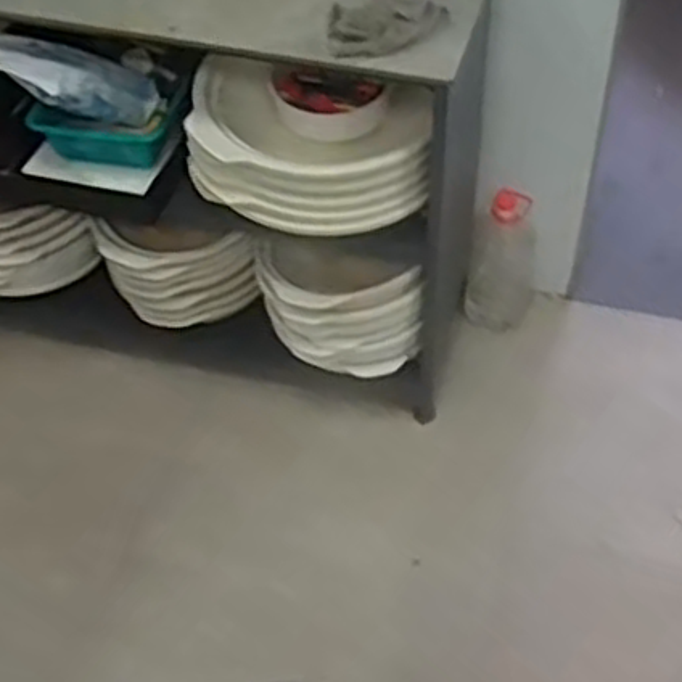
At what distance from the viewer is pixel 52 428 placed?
193.9cm

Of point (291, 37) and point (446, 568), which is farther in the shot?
point (446, 568)

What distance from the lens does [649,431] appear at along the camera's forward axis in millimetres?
1900

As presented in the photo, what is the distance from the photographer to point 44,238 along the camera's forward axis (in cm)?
191.6

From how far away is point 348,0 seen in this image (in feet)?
4.681

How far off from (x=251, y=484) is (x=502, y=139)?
774mm

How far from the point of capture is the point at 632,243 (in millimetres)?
2135

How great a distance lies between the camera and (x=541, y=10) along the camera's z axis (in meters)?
1.684

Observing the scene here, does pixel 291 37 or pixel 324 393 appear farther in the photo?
pixel 324 393

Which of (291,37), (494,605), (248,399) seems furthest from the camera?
(248,399)

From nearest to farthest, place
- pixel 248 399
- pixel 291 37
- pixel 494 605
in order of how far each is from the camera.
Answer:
pixel 291 37 < pixel 494 605 < pixel 248 399

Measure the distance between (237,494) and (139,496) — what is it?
170 millimetres

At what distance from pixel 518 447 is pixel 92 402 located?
78.3cm

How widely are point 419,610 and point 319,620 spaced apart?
166mm

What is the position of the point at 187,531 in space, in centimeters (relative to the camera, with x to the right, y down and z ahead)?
(-25.8, 32.4, 186.7)

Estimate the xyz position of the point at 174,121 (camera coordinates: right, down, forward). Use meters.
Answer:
(-0.264, -0.356, 1.668)

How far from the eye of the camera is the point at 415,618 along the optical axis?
1.754 meters

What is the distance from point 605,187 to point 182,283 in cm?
92.8

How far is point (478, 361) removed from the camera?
79.35 inches

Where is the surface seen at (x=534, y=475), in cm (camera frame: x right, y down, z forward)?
(35.0, 23.7, 184.2)

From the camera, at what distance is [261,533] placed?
73.58 inches

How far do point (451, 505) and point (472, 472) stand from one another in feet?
0.234
